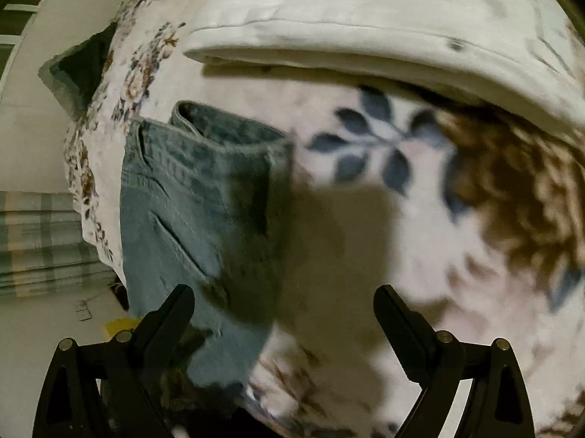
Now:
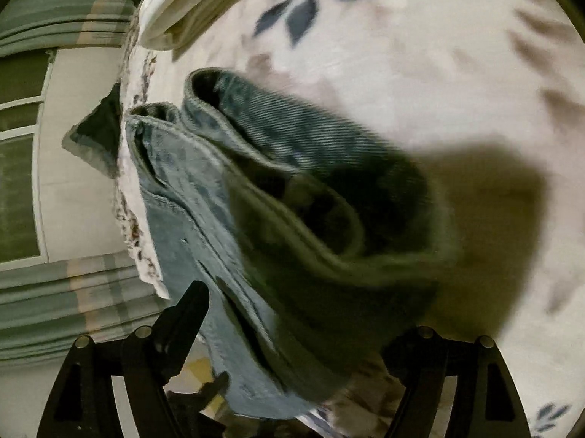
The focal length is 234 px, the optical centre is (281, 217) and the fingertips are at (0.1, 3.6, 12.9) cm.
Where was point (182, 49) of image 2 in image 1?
[217, 71]
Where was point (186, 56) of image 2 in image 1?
[222, 85]
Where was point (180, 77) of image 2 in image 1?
[208, 101]
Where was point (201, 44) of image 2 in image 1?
[243, 91]
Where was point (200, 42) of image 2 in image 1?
[242, 87]
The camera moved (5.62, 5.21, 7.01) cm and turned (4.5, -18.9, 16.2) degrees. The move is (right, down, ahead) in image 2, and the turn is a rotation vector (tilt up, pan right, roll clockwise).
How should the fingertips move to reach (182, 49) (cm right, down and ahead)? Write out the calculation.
In image 1: (217, 71)
Lens distortion: too large to triangulate
Estimated depth ≈ 19.4 cm
Right of the camera ≈ -11.1 cm
Down from the camera ≈ -18.9 cm
Offset = (right, down, depth) - fingertips = (-11.1, -18.9, 19.4) - (0.1, 3.6, 12.9) = (-11.2, -22.5, 6.5) cm
Between the fingers? no
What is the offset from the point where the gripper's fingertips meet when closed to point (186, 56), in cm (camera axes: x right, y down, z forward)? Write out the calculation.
In image 1: (222, 85)
Lens distortion: too large to triangulate
Estimated depth ≈ 18.6 cm
Right of the camera ≈ -9.9 cm
Down from the camera ≈ -16.9 cm
Offset = (right, down, depth) - fingertips = (-9.9, -16.9, 18.6) - (0.1, 3.6, 12.9) = (-10.0, -20.5, 5.7) cm
Between the fingers? no
